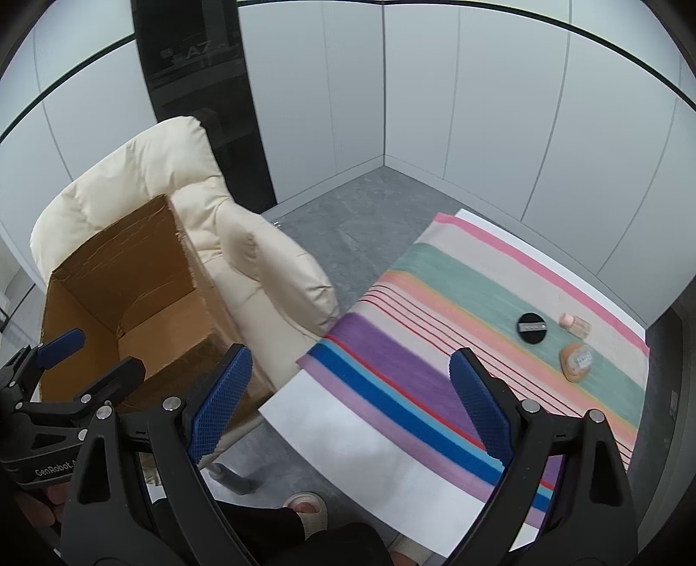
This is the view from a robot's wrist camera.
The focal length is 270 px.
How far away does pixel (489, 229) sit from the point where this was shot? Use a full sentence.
In camera coordinates, pixel (489, 229) has a depth of 49.3 centimetres.

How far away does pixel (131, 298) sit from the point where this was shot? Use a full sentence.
In camera coordinates, pixel (131, 298) has a depth of 39.0 centimetres.

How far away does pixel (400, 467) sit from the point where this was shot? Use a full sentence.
In camera coordinates, pixel (400, 467) has a depth of 24.8 centimetres.

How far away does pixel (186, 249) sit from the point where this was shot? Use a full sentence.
In camera coordinates, pixel (186, 249) has a depth of 25.0 centimetres.

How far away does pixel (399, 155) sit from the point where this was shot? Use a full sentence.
In camera coordinates, pixel (399, 155) has a depth of 143.6 centimetres.

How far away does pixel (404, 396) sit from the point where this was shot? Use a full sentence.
In camera coordinates, pixel (404, 396) has a depth of 30.6 centimetres.

